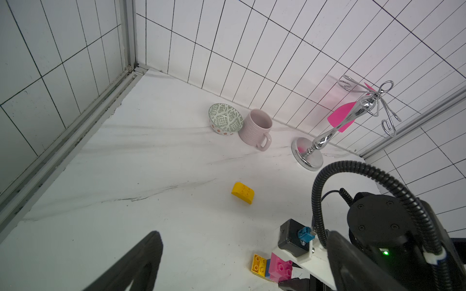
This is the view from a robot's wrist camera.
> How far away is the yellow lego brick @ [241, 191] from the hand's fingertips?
Close to 35.3 centimeters.
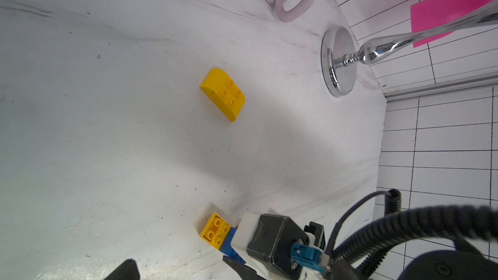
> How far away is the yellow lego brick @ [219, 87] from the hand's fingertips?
Close to 20.4 centimeters.
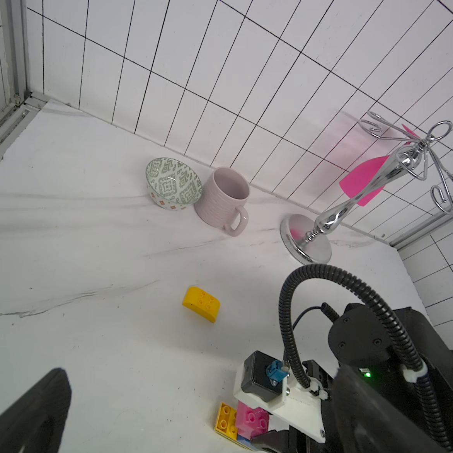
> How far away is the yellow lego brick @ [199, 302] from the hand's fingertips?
Close to 34.2 centimeters.
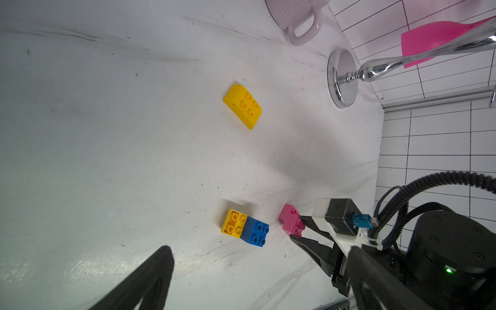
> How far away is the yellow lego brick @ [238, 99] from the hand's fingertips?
Close to 20.9 centimeters.
